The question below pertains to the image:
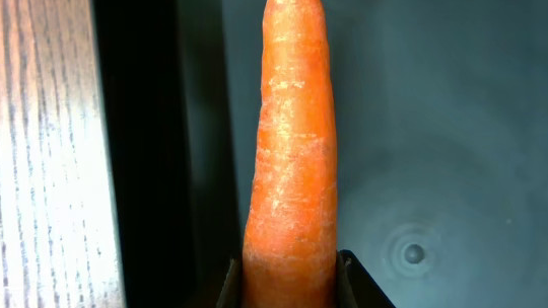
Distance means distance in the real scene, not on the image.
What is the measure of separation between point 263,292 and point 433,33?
0.361 feet

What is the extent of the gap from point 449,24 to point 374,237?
87 millimetres

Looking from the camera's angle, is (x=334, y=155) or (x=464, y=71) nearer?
(x=334, y=155)

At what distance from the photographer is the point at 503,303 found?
0.421ft

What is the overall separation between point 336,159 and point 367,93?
0.04m

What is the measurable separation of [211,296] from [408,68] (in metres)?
0.10

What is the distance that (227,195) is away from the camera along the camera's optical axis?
0.13m

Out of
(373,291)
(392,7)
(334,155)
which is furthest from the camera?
(392,7)

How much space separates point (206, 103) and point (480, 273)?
0.13 m

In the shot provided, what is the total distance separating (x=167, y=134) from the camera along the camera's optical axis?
121 millimetres

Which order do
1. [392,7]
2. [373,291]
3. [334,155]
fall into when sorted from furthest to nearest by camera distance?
[392,7] > [334,155] > [373,291]

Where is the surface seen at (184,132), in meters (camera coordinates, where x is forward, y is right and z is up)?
(0.125, -0.033, 0.008)

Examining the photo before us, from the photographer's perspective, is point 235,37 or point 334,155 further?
point 235,37

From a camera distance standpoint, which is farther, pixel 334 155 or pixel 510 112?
pixel 510 112

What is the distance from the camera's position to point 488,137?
124 mm

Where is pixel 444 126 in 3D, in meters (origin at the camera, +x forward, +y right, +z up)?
(0.124, 0.066, 0.011)

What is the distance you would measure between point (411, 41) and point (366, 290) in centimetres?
9.6

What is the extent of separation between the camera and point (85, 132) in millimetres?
128

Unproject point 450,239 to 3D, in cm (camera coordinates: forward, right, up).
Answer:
(12.7, 7.0, -3.4)

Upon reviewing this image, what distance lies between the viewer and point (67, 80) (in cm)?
12.7

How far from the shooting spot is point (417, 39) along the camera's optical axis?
4.82 inches

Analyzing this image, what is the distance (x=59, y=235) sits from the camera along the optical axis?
13.1 centimetres

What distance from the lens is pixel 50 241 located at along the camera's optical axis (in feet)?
0.43
